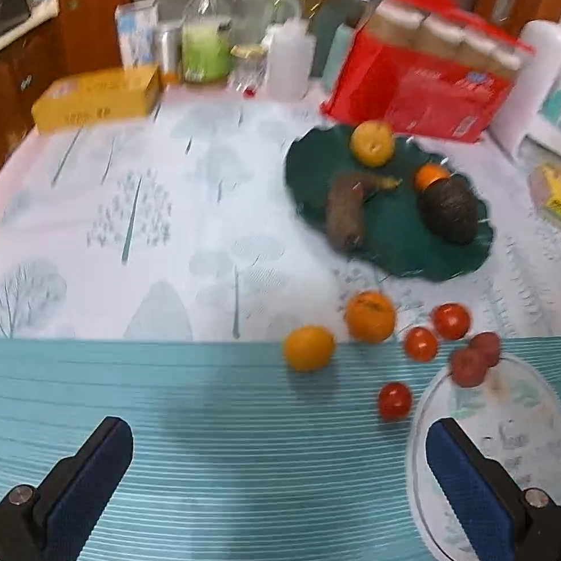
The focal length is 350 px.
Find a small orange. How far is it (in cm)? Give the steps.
Pixel: (370, 312)
Endpoints: (370, 291), (370, 342)
Size in the image = 342 - 291 = 51 px
Physical size ≈ 3.8 cm
Depth = focal length × physical size / size in the image = 350 × 3.8 / 51 = 26.1 cm
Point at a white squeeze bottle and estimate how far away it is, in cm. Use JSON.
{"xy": [291, 51], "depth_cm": 38.3}
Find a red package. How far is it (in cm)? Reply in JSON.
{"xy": [405, 87], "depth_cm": 35.4}
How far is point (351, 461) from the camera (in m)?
0.223
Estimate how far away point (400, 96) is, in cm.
36.8
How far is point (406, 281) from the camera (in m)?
0.302
